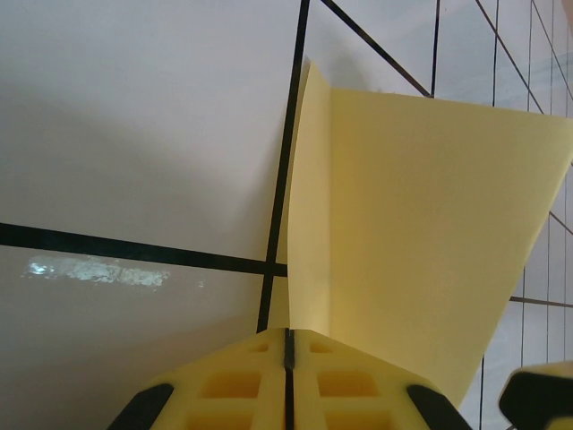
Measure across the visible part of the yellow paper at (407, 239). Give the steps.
True size ≈ 8.0 cm
Edges: (288, 214), (523, 264)
Size in pixels = √((523 - 288)² + (264 - 214)²) = 240 px
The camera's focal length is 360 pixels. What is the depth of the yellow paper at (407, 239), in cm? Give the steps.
Depth = focal length × true size / size in pixels = 360 × 8.0 / 240 = 12.0 cm
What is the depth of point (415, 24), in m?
0.18
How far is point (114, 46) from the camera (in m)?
0.08
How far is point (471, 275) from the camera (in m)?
0.12
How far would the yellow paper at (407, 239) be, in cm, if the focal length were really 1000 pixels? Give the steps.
Depth = focal length × true size / size in pixels = 1000 × 8.0 / 240 = 33.3 cm
